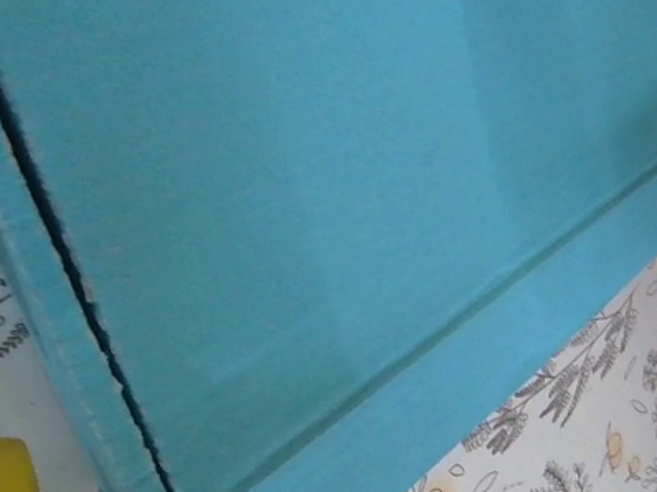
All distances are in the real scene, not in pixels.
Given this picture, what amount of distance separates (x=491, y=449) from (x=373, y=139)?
116 millimetres

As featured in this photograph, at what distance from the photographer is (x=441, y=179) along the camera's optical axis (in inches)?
5.22

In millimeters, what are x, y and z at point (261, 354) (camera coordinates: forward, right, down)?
(107, -11, 18)

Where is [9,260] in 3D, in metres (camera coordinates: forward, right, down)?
(0.086, -0.042, 0.002)

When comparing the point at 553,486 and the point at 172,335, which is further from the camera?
the point at 553,486

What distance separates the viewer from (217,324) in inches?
4.01

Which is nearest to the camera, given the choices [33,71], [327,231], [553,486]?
[33,71]

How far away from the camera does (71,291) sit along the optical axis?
0.089 metres

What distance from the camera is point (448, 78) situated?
133 millimetres

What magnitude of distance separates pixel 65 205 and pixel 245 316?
3.3 cm

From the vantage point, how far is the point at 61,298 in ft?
0.288

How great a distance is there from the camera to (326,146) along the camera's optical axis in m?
0.114

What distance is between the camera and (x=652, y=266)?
0.254 m

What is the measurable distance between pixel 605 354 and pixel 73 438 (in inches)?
7.37

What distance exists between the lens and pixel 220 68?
100mm

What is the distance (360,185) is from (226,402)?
0.045 metres

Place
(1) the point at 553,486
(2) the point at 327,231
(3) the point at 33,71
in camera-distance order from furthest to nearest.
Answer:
(1) the point at 553,486
(2) the point at 327,231
(3) the point at 33,71

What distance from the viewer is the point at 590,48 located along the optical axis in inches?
6.54

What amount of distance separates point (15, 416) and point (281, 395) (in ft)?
0.149

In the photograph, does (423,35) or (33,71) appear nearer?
(33,71)

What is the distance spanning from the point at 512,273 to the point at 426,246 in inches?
1.18

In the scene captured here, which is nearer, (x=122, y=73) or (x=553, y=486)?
(x=122, y=73)

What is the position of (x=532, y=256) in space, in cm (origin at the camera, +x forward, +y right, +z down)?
(15.3, 4.9, 0.3)
